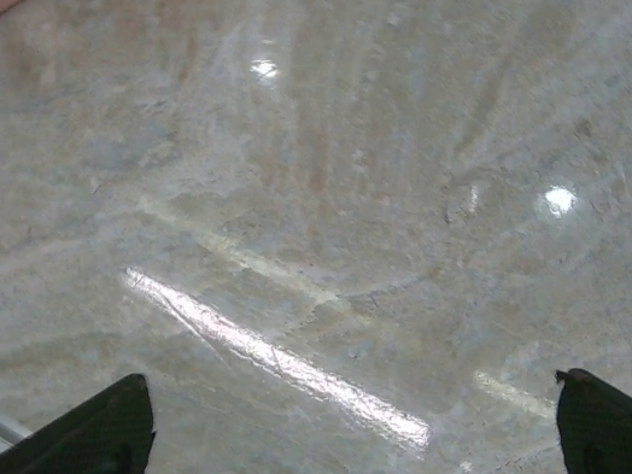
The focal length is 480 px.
Which is the closer of the two, the spot at pixel <577, 101> or the spot at pixel <276, 29>?
A) the spot at pixel <276, 29>
B) the spot at pixel <577, 101>
B) the spot at pixel <577, 101>
how far is it the spot at pixel <577, 101> to the spot at pixel <440, 245>
A) 13.7 cm
B) 7.9 cm
B) 7.9 cm
Estimate how far from the lens the spot at pixel <341, 285> is.
A) 48.0 cm
B) 31.9 cm
C) 21.1 cm
C) 21.1 cm
Estimate how far from the lens the spot at pixel <174, 286> is.
A) 23.2 cm
B) 45.6 cm
A) 23.2 cm
Can you tell how far the spot at pixel <208, 195> is from the camera?
A) 6.4 cm
B) 9.8 cm
C) 22.4 cm
D) 14.8 cm
C) 22.4 cm
